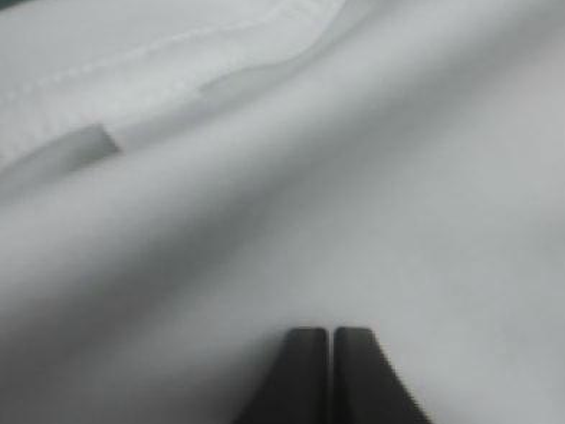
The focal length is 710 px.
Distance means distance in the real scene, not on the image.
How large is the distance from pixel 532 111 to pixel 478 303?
0.04m

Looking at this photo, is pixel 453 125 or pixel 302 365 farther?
pixel 453 125

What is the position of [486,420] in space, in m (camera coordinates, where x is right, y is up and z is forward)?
(0.039, -0.040, 0.137)

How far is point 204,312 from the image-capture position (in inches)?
4.64

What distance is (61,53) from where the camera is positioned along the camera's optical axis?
0.362ft

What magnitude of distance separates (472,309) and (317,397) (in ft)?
0.18

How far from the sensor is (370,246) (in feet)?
0.43

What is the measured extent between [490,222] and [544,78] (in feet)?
0.11

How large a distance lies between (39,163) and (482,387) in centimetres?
9.0

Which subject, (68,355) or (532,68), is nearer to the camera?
(68,355)

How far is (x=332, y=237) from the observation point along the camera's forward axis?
0.13 meters

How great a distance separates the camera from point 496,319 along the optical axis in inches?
5.49

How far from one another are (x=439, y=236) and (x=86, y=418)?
70mm

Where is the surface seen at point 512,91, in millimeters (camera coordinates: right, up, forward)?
(48, 25, 146)

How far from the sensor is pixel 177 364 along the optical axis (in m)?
0.12

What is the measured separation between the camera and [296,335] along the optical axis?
0.11m

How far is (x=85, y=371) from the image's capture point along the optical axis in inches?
4.31

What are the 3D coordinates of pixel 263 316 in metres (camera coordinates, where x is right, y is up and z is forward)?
(-0.003, -0.018, 0.122)

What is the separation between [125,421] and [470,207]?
0.246 feet

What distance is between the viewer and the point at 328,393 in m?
0.11

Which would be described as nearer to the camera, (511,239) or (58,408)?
(58,408)
